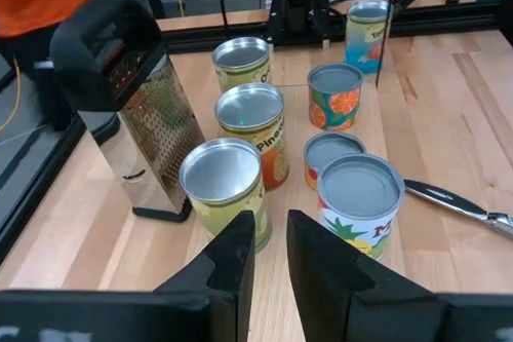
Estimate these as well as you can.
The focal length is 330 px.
### Would the centre of the photo get closer to the steel box grater if the steel box grater were nudged slightly leftward?
1) no 2) yes
1) no

### Would an arrow drawn from the gripper pointing away from the steel box grater aim to the right or left?
1) left 2) right
2) right

